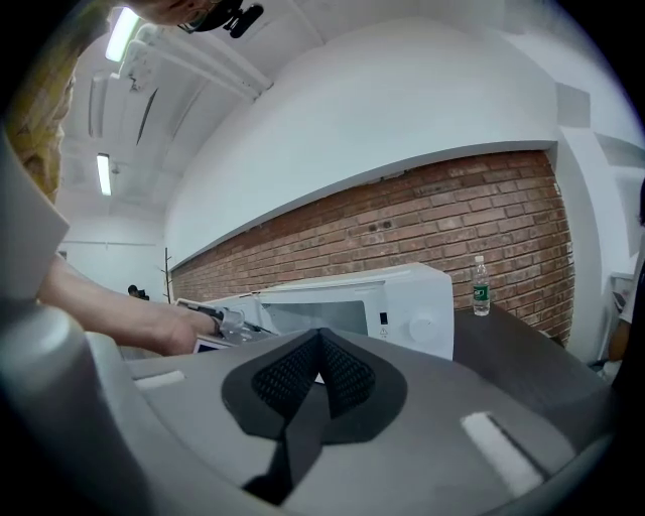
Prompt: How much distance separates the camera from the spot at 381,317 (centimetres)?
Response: 24.1 centimetres

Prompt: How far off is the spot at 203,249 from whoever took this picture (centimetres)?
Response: 139.2 centimetres

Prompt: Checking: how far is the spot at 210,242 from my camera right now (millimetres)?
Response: 1246 millimetres

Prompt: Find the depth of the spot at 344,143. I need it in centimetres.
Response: 64.0 centimetres

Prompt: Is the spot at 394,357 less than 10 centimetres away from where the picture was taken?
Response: yep

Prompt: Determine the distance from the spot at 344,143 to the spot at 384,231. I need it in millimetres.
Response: 471 millimetres

